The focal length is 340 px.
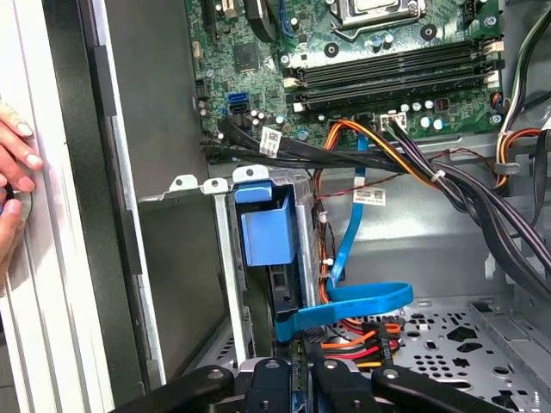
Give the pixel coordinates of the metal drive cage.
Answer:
(225, 259)

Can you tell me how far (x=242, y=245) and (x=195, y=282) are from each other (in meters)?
0.116

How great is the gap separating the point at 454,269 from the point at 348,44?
21.4cm

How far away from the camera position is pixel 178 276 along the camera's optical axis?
243 millimetres

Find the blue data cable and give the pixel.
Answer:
(344, 311)

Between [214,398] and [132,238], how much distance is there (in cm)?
8.9

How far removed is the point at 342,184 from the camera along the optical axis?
30.9 cm

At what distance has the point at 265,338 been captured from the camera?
17.7 cm

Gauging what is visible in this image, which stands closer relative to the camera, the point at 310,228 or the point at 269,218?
the point at 269,218

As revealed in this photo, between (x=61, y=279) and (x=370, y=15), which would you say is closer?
(x=370, y=15)

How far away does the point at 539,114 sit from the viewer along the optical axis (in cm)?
25.8

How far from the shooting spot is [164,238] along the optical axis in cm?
23.0

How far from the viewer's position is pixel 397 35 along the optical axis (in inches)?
10.57

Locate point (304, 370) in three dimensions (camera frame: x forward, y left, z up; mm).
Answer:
(124, -11, -58)

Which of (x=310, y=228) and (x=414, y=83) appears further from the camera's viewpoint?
(x=414, y=83)

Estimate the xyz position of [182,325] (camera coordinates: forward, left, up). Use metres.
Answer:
(0.234, 0.063, -0.079)

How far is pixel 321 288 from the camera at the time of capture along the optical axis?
0.230 m

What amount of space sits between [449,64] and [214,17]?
197mm

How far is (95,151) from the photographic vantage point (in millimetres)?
157
